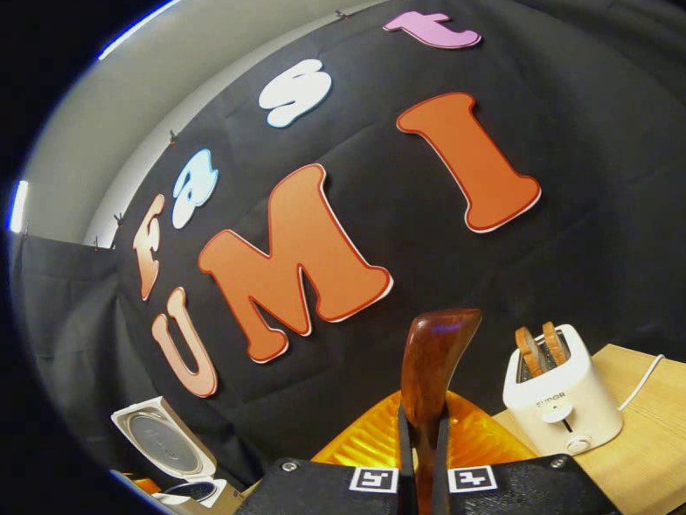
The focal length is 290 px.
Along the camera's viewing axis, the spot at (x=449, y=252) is 446 mm out.
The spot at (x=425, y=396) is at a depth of 93 mm.
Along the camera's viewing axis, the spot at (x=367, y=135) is 506 mm out.
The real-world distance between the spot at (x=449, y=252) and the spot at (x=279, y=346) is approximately 397 mm.
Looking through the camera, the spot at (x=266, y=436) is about 560 mm away.
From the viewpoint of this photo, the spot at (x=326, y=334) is 515 mm away.
